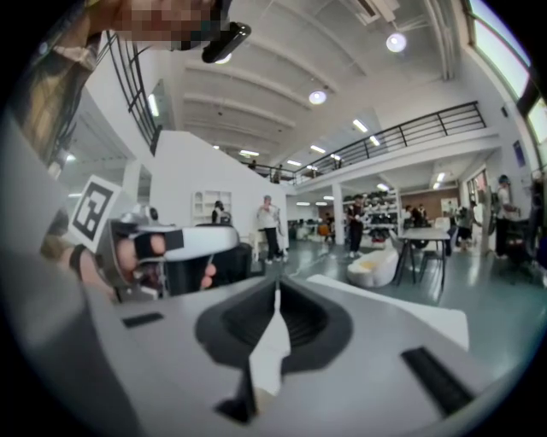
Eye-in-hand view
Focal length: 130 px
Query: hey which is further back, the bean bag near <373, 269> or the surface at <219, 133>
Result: the surface at <219, 133>
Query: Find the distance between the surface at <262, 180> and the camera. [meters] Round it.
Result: around 4.0m
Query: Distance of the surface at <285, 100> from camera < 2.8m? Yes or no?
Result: no
